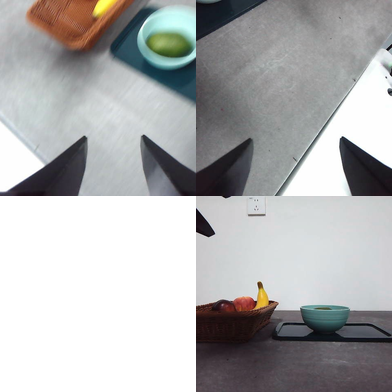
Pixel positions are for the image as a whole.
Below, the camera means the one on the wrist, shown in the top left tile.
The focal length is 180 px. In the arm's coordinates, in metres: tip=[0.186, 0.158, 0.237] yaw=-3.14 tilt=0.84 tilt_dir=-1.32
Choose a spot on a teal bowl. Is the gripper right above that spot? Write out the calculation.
Teal bowl: pixel (175, 20)
Going straight down, the gripper lands at: (145, 167)
Offset right in the picture: about 0.078 m
Offset up in the picture: about 0.267 m
Picture right, in the arm's axes = (cos(yaw), sin(yaw)) = (cos(-3.14), sin(-3.14)) = (-1.000, -0.002)
Picture up, in the arm's axes = (-sin(yaw), cos(yaw)) = (0.002, -1.000)
Move = offset right * picture right + offset up * picture up = 0.078 * (-1.000, -0.002) + 0.267 * (0.002, -1.000) = (-0.077, -0.267) m
Goal = tip + move = (0.186, 0.158) + (-0.077, -0.267) = (0.109, -0.109) m
Distance to move = sqrt((-0.077)^2 + (-0.267)^2) = 0.278 m
Lined up (within 0.02 m)? 0.278 >= 0.02, so no
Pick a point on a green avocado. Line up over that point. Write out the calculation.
Green avocado: pixel (169, 44)
Going straight down, the gripper lands at: (145, 167)
Offset right in the picture: about 0.060 m
Offset up in the picture: about 0.206 m
Picture right, in the arm's axes = (cos(yaw), sin(yaw)) = (cos(-3.14), sin(-3.14)) = (-1.000, -0.002)
Picture up, in the arm's axes = (-sin(yaw), cos(yaw)) = (0.002, -1.000)
Move = offset right * picture right + offset up * picture up = 0.060 * (-1.000, -0.002) + 0.206 * (0.002, -1.000) = (-0.060, -0.206) m
Goal = tip + move = (0.186, 0.158) + (-0.060, -0.206) = (0.126, -0.048) m
Distance to move = sqrt((-0.060)^2 + (-0.206)^2) = 0.215 m
Lined up already (within 0.02 m)? 0.215 >= 0.02, so no
